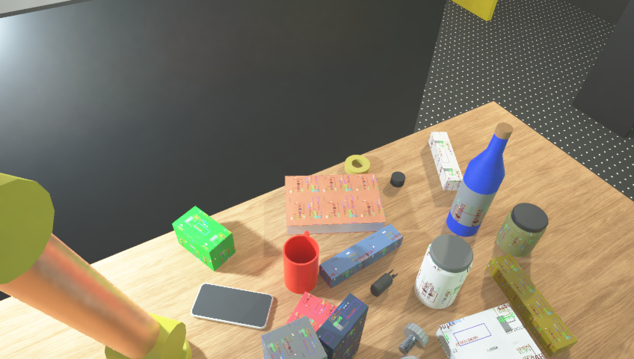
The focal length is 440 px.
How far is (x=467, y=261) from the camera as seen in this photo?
80.6 cm

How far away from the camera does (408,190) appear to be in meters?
1.128

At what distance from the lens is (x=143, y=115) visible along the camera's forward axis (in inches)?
44.60

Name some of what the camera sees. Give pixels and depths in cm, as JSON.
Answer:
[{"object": "jar", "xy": [443, 271], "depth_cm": 80.9}, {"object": "phone", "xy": [232, 306], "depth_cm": 88.6}, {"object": "bottle", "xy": [479, 185], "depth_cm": 91.1}, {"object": "mug", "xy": [300, 253], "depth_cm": 93.1}]

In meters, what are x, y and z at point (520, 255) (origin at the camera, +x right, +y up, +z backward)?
(0.457, -0.170, -0.987)

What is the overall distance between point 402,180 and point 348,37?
0.490 m

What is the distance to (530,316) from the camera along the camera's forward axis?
2.849ft

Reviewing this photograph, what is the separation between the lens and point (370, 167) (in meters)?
1.180

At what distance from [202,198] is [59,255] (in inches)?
39.71

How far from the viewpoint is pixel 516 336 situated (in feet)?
2.749

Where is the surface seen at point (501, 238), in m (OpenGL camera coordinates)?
(0.418, -0.135, -0.998)

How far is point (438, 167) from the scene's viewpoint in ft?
3.839

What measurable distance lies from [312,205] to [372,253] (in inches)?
7.38

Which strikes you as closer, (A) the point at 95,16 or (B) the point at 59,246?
(B) the point at 59,246

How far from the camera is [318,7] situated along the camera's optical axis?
1197 mm

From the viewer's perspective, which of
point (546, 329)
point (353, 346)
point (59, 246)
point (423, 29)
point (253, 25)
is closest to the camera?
point (59, 246)

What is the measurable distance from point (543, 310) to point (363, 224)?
40.1cm

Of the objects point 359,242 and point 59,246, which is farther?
point 359,242
